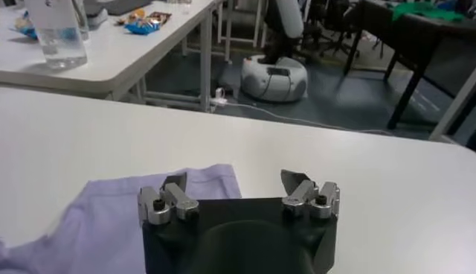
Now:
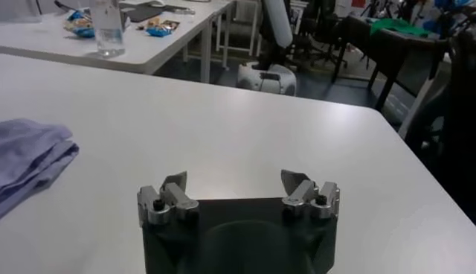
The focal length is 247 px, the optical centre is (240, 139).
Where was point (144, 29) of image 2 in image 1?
[124, 25]
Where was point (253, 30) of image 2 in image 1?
[258, 18]
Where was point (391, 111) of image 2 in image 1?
[414, 107]
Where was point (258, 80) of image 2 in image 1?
[265, 76]
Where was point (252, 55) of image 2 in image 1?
[256, 46]
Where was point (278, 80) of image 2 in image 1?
[288, 75]
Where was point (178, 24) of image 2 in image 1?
[168, 16]
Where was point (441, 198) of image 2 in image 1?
out of view
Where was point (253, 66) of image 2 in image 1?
[258, 60]
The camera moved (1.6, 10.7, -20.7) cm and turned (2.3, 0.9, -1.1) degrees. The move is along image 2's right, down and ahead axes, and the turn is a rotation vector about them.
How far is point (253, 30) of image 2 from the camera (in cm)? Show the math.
Same point in image 1: (258, 18)
Lens distortion: small
With the camera's turn undone = (258, 18) rotated by (-2.3, -0.9, 1.1) degrees = (256, 31)
Shift in x = 256 - 253 = 3 px, too small to triangulate
Depth ~ 369.8 cm
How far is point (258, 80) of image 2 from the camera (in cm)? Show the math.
Same point in image 1: (265, 76)
Lens distortion: small
With the camera's turn undone = (265, 76) rotated by (-2.3, -0.9, 1.1) degrees = (262, 87)
Shift in y = 87 - 80 = 7 px, too small to triangulate
Depth ~ 217.3 cm
